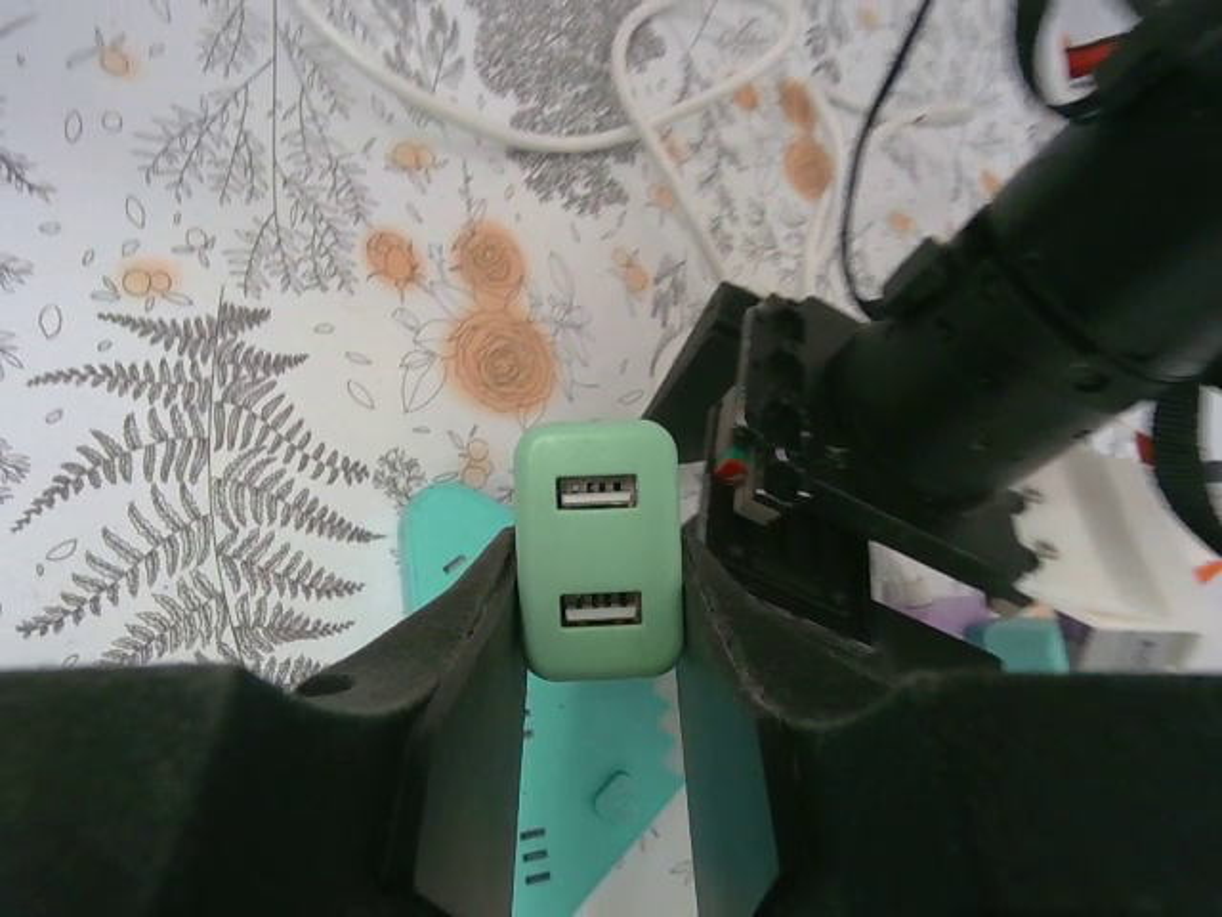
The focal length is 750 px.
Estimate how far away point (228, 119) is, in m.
0.27
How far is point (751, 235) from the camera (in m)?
0.38
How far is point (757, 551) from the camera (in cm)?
18.1
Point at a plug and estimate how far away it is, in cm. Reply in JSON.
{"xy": [596, 486], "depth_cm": 11.7}
